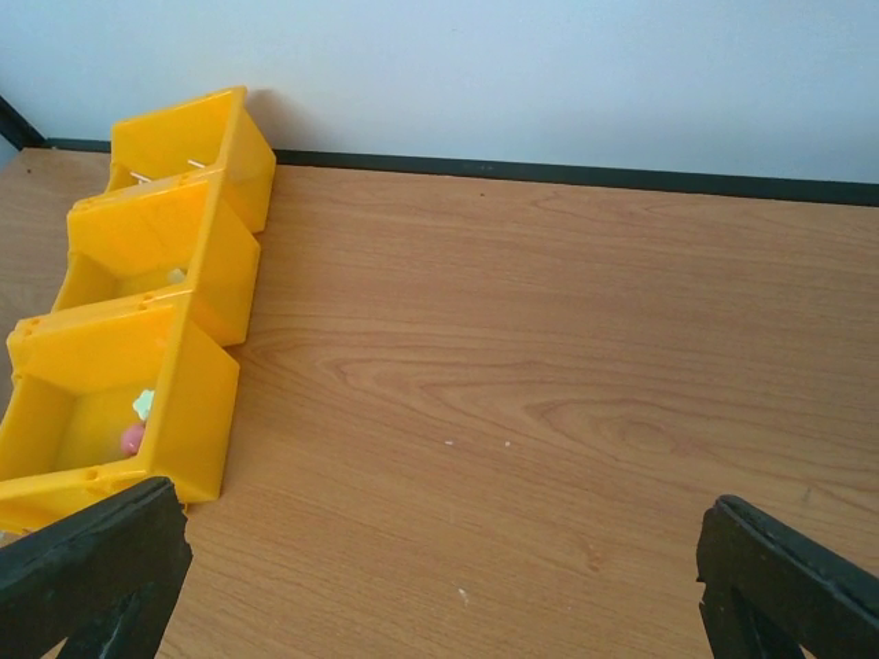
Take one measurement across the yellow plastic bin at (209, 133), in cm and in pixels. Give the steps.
Physical span ≈ 15.8 cm
Edges: (111, 135), (275, 164)
Span in the image = √((275 − 111)² + (164 − 135)²) = 167 px
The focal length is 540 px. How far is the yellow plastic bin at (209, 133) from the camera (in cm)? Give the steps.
Distance = focal length × physical span / span in the image = 540 × 15.8 / 167 = 51.1 cm
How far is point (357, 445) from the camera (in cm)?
34.0
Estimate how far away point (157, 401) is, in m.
0.299
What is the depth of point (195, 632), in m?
0.300
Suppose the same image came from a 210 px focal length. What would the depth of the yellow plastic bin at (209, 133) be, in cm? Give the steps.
Distance = focal length × physical span / span in the image = 210 × 15.8 / 167 = 19.9 cm
